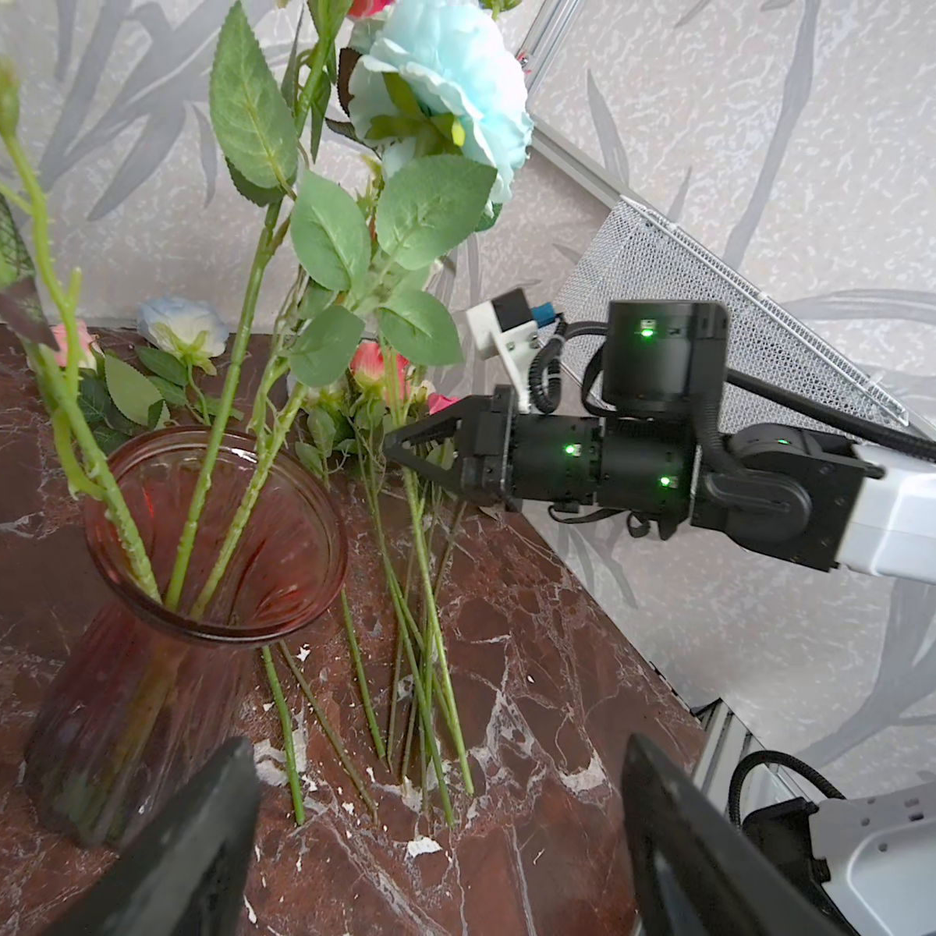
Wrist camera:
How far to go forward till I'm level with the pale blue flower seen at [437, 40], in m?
Approx. 0.169 meters
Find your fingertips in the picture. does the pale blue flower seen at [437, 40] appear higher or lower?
Higher
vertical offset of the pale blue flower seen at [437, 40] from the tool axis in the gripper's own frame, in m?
0.130 meters up
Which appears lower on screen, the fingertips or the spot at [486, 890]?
The spot at [486, 890]
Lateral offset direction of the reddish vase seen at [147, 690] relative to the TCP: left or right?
Left
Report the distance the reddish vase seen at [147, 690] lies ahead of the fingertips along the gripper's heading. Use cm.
Approx. 9.6 centimeters
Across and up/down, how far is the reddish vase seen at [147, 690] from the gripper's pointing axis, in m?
0.123 meters left and 0.092 meters down
